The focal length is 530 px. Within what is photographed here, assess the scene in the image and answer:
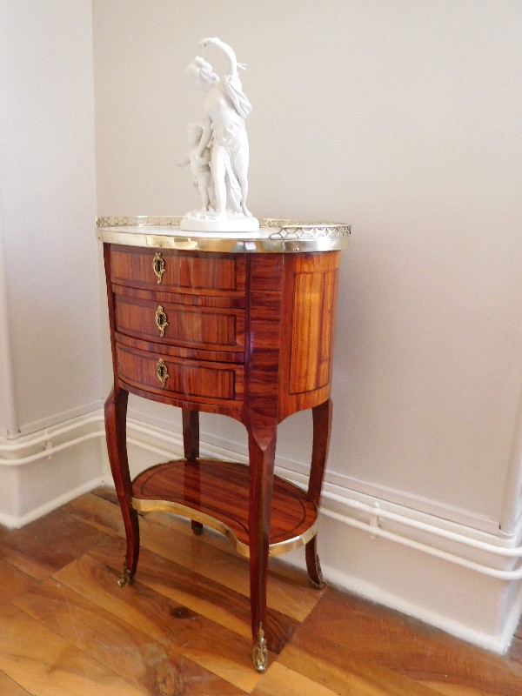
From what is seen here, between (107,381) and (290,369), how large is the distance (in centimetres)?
107

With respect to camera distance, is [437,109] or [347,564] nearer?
[437,109]

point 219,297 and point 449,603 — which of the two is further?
point 449,603

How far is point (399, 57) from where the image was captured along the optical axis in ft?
3.99

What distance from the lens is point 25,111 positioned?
1.58 metres

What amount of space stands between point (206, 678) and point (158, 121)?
1521 mm

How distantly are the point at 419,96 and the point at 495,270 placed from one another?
0.43m

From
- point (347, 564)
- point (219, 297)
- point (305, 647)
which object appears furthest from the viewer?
point (347, 564)

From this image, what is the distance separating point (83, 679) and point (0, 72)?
5.20 ft

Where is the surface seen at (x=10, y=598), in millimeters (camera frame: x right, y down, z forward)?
(-660, 660, 1392)

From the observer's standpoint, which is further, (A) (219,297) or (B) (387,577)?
(B) (387,577)

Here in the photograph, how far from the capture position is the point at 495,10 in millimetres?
1095

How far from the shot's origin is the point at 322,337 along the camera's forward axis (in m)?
1.15

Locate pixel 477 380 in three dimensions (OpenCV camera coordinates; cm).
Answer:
(51, 8, 124)

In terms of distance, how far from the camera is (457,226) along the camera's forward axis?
1211 mm

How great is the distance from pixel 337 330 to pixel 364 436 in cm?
30

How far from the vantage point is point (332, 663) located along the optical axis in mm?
1217

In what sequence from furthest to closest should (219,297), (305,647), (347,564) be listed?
1. (347,564)
2. (305,647)
3. (219,297)

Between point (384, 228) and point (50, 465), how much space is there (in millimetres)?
1333

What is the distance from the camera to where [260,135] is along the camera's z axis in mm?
1449

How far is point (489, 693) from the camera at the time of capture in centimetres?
115

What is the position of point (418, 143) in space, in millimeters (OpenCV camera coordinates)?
(365, -474, 1224)

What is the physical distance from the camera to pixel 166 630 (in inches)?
51.0
